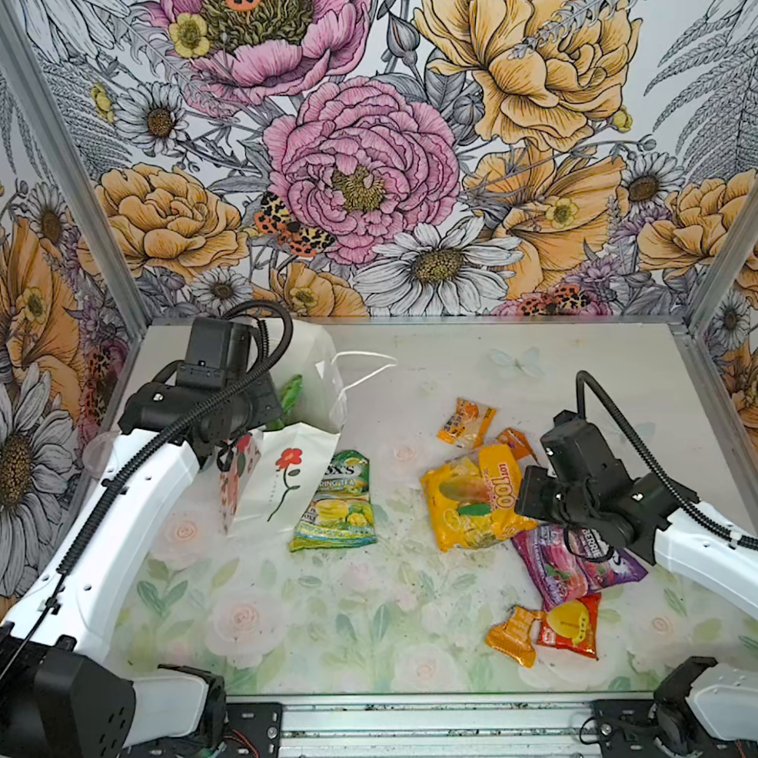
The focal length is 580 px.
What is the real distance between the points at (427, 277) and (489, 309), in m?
0.168
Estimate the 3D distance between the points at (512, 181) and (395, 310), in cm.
37.3
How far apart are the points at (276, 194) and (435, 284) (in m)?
0.364
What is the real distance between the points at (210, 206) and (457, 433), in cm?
60.4
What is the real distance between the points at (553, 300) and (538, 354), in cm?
13.9
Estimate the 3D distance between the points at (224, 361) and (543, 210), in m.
0.717
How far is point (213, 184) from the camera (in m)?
1.019
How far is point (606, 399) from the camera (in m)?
0.600
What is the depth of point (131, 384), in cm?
112.1
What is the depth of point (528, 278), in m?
1.192
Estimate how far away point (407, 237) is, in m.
1.110
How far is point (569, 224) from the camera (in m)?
1.097
